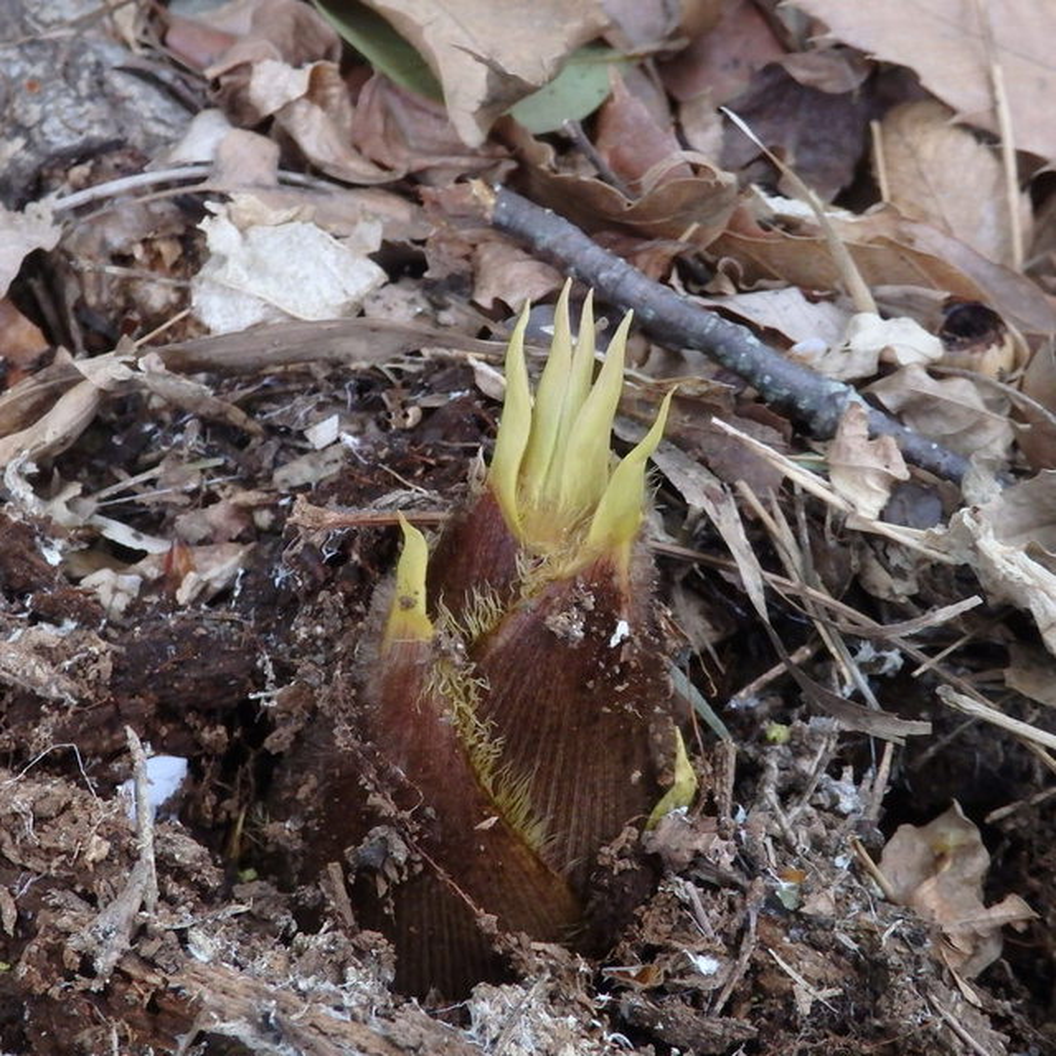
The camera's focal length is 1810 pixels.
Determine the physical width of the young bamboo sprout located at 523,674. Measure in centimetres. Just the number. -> 5.3
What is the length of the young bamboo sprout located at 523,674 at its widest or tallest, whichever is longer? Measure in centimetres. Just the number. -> 12.9
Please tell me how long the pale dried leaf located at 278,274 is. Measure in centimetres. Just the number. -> 4.4
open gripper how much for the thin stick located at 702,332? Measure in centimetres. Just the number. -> 0.9
